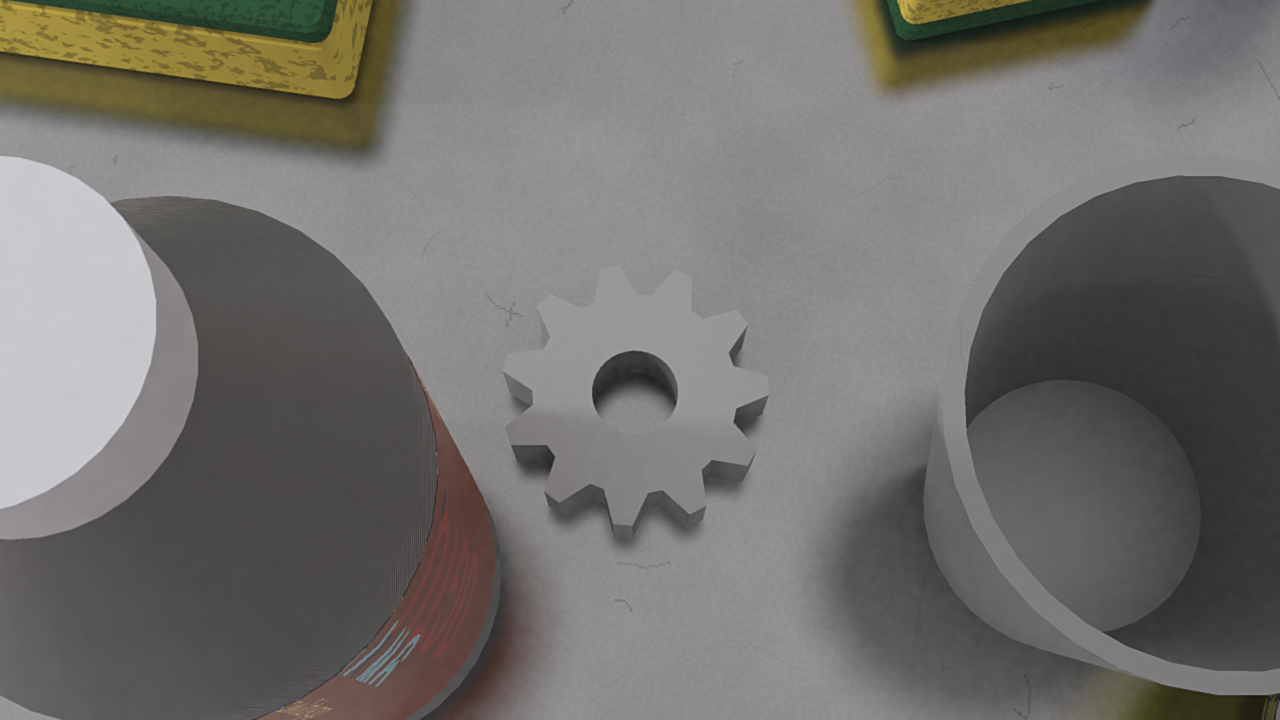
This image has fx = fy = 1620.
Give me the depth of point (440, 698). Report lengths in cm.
27.8 centimetres
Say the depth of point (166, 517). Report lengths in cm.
14.9 centimetres
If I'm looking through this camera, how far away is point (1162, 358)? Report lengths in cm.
27.8 centimetres
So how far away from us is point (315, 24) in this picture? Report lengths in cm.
28.2 centimetres
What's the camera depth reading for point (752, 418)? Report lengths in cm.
29.7 centimetres
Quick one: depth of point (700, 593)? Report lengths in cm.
28.9 centimetres
